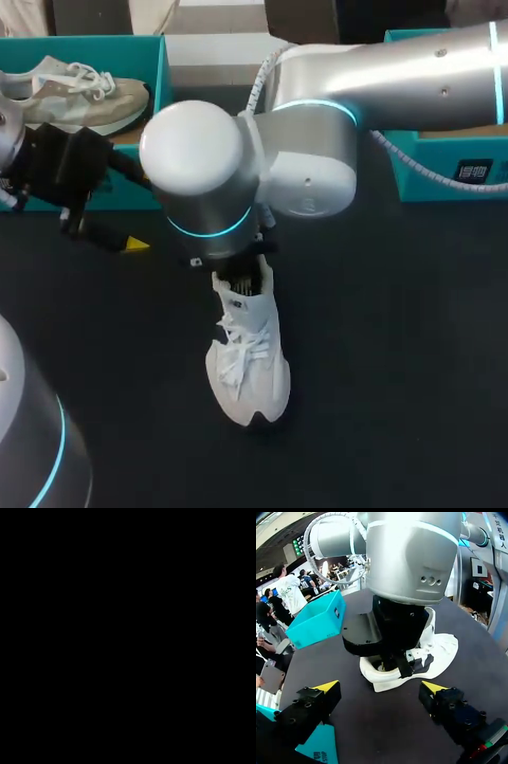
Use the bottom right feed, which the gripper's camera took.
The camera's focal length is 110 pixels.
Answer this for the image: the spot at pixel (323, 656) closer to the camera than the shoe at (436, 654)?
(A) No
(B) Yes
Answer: (A)
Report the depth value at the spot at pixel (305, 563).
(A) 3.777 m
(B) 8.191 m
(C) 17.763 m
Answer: (A)
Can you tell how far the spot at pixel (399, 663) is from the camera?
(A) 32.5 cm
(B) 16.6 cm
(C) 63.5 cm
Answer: (B)
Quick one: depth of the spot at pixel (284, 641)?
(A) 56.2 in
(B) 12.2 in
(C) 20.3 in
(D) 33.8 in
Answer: (A)
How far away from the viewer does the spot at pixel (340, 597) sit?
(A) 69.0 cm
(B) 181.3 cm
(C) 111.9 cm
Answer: (A)
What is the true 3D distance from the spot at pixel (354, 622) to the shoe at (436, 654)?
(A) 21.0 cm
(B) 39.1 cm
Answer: (A)
